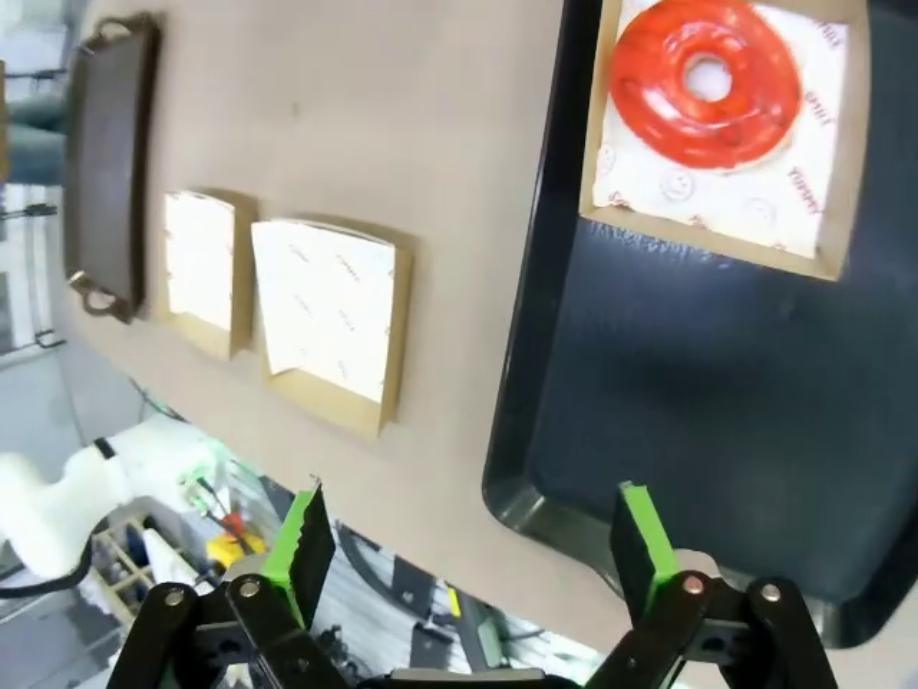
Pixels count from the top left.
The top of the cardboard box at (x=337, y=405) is 2.0 centimetres above the table.
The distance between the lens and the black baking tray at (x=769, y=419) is 25.5 centimetres.
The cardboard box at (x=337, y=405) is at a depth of 41.0 centimetres.
